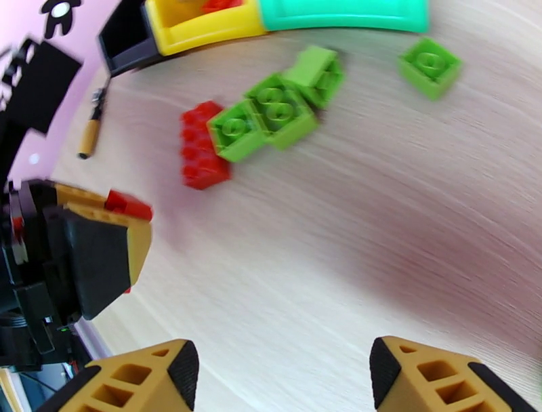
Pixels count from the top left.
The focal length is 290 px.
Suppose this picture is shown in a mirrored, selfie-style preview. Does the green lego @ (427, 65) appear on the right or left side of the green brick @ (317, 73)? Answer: left
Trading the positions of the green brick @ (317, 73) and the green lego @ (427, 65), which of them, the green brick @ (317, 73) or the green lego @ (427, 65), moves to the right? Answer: the green brick
